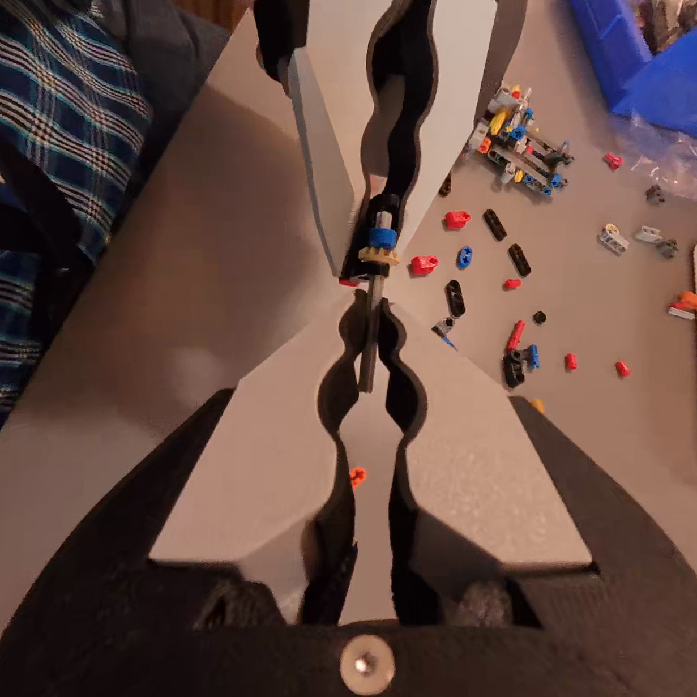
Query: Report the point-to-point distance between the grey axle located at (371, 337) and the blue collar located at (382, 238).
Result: 3.2 centimeters
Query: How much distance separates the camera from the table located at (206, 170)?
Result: 25.4 centimeters
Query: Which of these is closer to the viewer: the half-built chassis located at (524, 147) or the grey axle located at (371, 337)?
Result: the grey axle
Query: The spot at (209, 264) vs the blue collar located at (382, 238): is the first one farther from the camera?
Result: yep
